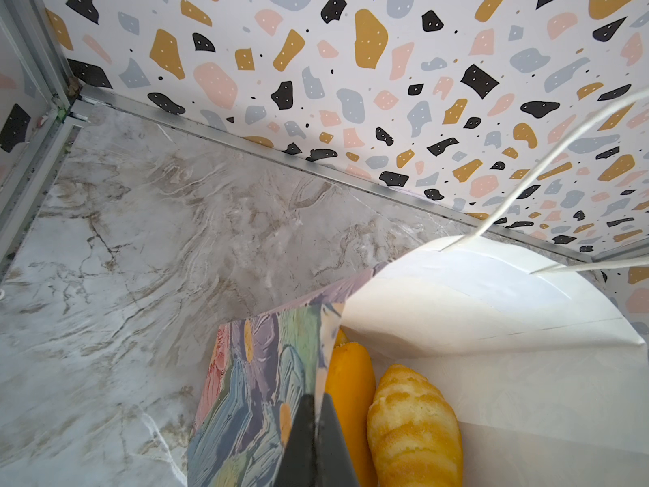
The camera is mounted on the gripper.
Question: Find out if the spot at pixel column 301, row 428 is farther than 3.6 cm from the camera
Answer: yes

Question: Find out if the spot at pixel column 116, row 276 is farther than 40 cm from the camera
Answer: no

Question: Find out if the spot at pixel column 558, row 253 is farther than 100 cm from the camera
Answer: no

Question: Find out if the spot at pixel column 36, row 462 is farther than 10 cm from the camera
Answer: yes

Question: Find out if the spot at pixel column 287, row 85 is farther than 50 cm from the camera
Answer: no

Question: Find out if the spot at pixel column 512, row 160 is farther than 34 cm from the camera
Answer: yes

Question: What depth does the camera see the spot at pixel column 52, row 37 at in cm?
Answer: 32.4 cm

